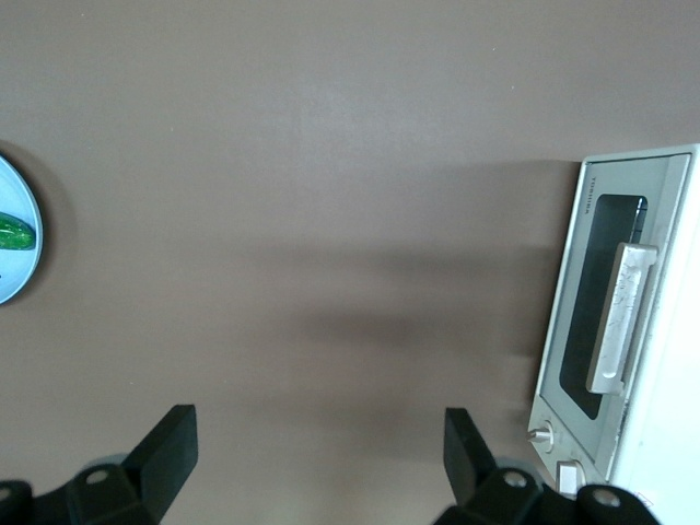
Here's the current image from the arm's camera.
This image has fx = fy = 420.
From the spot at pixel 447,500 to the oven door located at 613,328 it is 39.4 cm.
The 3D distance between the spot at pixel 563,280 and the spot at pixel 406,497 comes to 38.0 cm.
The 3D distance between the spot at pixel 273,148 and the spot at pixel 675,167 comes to 40.8 cm.
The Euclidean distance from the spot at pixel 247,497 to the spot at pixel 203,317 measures 28.1 cm.
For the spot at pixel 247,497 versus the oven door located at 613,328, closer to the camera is the oven door located at 613,328.
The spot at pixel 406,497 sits 60.9 cm from the camera.
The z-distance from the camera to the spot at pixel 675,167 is 33.3 cm.
